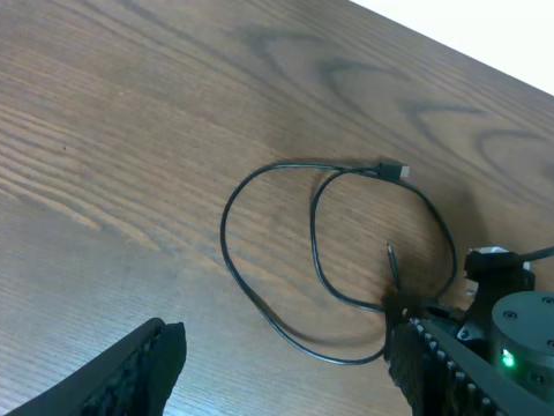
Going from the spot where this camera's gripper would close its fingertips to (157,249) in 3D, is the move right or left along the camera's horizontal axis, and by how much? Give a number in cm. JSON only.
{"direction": "left", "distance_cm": 11.9}

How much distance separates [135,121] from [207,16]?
0.144 m

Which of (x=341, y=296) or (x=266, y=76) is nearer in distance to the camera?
(x=341, y=296)

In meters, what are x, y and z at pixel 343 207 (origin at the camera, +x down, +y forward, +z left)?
(-0.001, 0.405, -0.072)

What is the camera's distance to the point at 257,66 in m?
0.417

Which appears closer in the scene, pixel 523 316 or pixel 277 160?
pixel 523 316

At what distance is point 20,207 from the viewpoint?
1.171 feet

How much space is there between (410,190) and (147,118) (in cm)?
29.5

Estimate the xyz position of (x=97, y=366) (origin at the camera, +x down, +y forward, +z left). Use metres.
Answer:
(0.029, 0.070, 0.033)

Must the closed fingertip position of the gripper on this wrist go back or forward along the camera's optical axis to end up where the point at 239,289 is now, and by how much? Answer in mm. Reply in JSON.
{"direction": "forward", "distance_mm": 280}

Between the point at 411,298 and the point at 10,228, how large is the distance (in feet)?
1.222

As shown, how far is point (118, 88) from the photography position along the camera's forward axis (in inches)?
15.33

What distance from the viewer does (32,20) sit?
388mm

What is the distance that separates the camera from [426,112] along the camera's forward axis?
1.444 ft

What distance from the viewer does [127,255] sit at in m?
0.364

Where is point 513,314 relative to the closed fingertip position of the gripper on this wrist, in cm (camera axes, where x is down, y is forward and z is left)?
(2.6, 10.9, -13.0)

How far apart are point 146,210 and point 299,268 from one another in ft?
0.538

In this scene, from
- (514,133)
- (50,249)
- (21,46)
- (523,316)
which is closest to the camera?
(523,316)

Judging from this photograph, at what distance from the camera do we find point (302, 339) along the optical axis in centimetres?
37.6

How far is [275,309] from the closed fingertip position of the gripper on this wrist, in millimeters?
290

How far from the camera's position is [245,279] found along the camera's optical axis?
1.237 ft

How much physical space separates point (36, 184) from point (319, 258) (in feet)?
0.934

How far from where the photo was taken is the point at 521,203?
44.0 cm

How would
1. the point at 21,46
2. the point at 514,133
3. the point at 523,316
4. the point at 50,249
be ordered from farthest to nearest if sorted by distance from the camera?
the point at 514,133 > the point at 21,46 > the point at 50,249 > the point at 523,316

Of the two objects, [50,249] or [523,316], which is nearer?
[523,316]

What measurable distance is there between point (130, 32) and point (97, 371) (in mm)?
415

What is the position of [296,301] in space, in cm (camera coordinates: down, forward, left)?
(9.5, 38.1, -2.0)
